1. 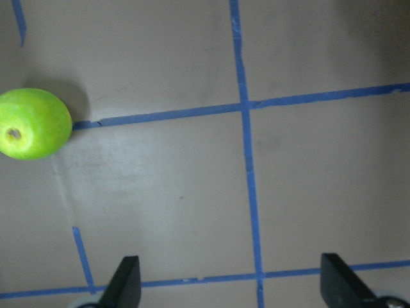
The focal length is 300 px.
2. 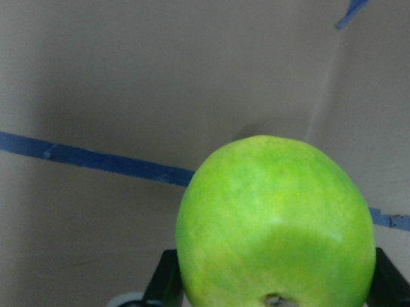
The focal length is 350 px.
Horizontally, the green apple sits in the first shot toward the left.
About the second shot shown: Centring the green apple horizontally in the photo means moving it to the left.
